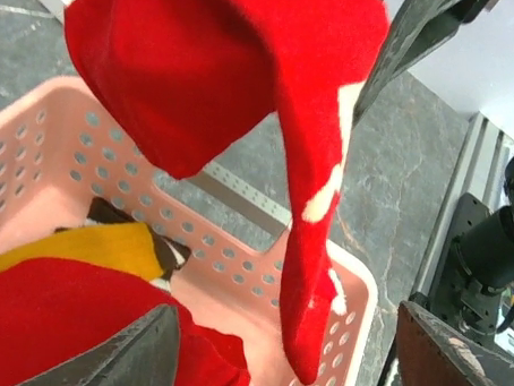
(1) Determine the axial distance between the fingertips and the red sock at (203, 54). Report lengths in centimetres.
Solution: 5.3 cm
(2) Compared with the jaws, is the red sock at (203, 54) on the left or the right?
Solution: left
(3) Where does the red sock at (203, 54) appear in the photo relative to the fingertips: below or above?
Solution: above
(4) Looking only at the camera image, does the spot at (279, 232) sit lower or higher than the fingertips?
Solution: higher
